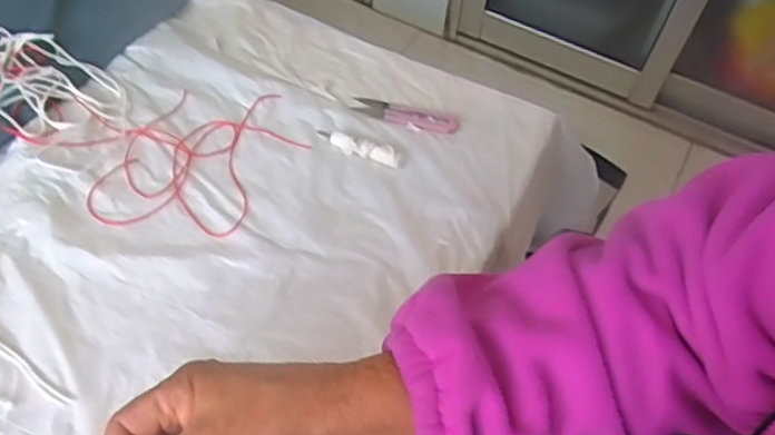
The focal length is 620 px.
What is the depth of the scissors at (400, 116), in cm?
58.8
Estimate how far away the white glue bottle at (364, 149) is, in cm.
55.3
